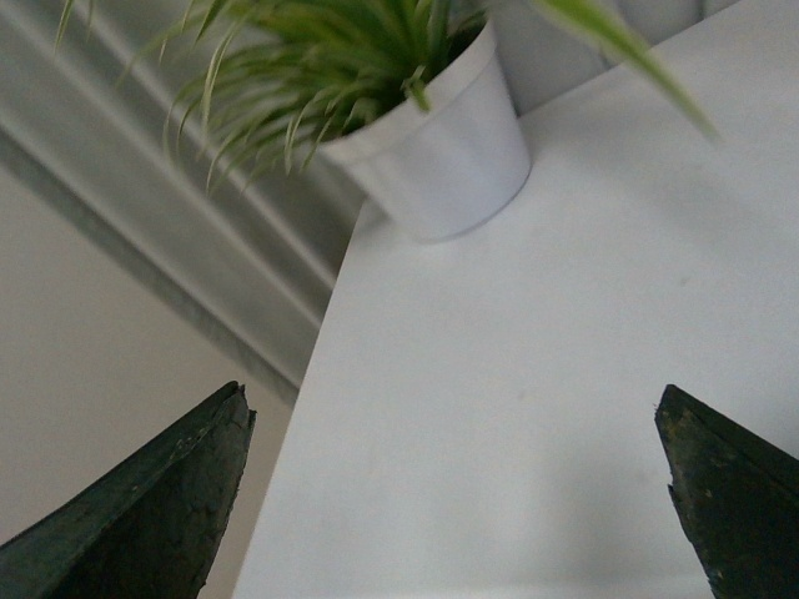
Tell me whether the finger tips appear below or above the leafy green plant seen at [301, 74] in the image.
below
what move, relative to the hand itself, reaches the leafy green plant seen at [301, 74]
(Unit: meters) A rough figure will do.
0.08 metres to the left, 0.03 metres up, 0.32 metres forward
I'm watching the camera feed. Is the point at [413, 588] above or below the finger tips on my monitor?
below
